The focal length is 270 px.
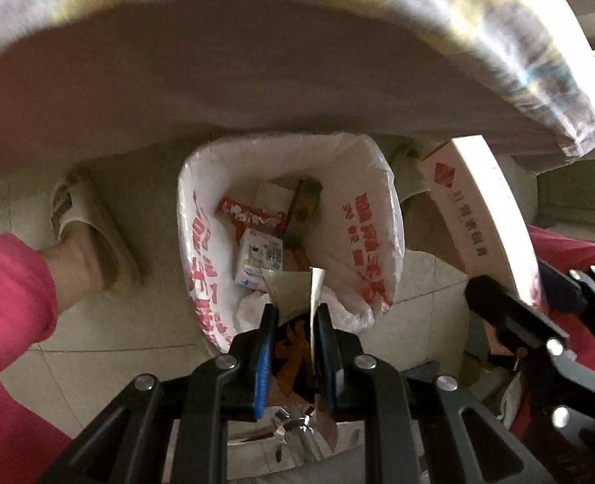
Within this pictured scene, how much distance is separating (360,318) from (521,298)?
0.762 feet

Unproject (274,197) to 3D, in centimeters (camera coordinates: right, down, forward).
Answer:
(-3.7, -7.1, 42.2)

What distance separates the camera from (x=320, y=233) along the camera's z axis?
1.439 ft

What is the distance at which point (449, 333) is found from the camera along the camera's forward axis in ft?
2.194

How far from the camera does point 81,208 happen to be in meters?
0.311

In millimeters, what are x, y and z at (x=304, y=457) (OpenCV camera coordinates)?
(12, 335, 316)

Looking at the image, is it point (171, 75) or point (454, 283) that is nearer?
point (171, 75)

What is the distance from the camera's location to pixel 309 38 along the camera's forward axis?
0.232 ft

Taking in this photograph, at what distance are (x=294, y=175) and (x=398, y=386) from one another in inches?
14.75

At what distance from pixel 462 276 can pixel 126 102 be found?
0.804 m

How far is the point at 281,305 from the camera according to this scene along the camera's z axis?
11.9 centimetres

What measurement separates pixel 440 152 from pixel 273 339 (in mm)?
101

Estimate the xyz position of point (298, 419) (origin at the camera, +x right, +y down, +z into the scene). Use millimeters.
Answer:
(2, 308, 390)

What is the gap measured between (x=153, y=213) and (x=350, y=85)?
403 mm

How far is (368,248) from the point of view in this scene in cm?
33.8

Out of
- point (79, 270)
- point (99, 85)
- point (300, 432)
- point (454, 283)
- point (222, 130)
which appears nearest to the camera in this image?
point (99, 85)

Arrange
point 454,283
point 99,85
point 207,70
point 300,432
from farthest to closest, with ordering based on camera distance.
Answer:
point 454,283
point 300,432
point 207,70
point 99,85

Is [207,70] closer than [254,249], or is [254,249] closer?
[207,70]

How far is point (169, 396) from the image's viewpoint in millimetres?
64

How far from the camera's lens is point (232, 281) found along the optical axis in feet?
1.237

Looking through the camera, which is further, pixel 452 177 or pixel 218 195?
pixel 218 195

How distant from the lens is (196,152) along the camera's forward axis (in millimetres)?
222

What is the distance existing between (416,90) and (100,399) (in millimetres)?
757
